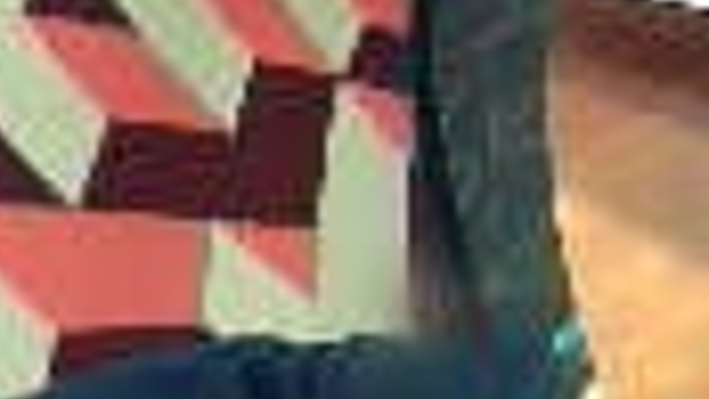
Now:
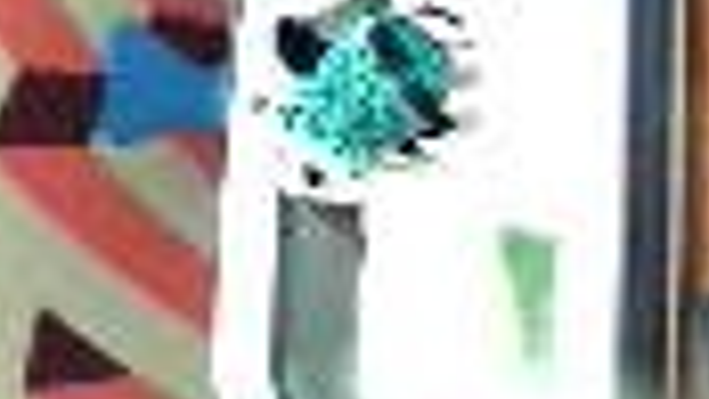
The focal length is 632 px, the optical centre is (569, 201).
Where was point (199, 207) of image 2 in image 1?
out of view
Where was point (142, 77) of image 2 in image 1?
out of view
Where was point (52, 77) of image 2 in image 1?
out of view
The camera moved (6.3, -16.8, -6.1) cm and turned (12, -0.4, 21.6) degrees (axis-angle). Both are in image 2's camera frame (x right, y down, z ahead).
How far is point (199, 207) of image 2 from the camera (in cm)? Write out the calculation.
Same point in image 1: out of view, so can't triangulate
Depth by eye ≈ 180.2 cm
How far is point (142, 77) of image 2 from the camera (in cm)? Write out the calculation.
Same point in image 1: out of view, so can't triangulate
Depth by eye ≈ 160.6 cm
